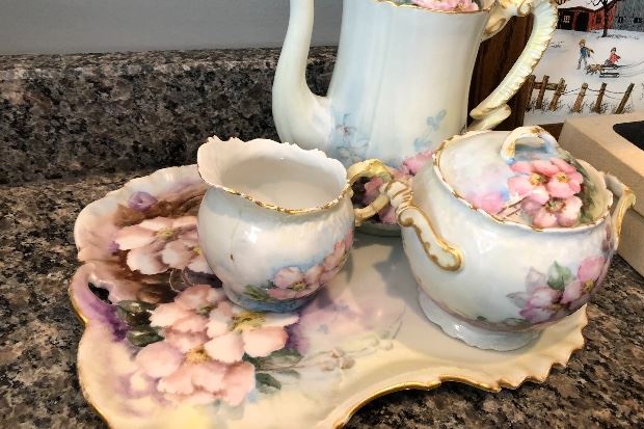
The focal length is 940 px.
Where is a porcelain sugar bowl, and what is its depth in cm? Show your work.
Position in the image: (508, 235)
Endpoints: (414, 272), (626, 187)
Size in pixels = √((626 - 414)² + (272 - 187)²) = 228 px
Actual size ≈ 14.2 cm
Depth = focal length × actual size / size in pixels = 940 × 14.2 / 228 = 58.5 cm
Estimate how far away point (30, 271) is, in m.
0.657
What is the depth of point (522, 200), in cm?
57.9
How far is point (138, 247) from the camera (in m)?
0.675
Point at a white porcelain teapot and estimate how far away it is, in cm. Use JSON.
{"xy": [400, 53], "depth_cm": 65.0}
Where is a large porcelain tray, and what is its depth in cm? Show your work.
Position in the image: (315, 349)
Endpoints: (74, 303), (564, 362)
Size in pixels = √((564 - 74)² + (362 - 303)²) = 494 px
Actual size ≈ 32.0 cm
Depth = focal length × actual size / size in pixels = 940 × 32.0 / 494 = 60.9 cm
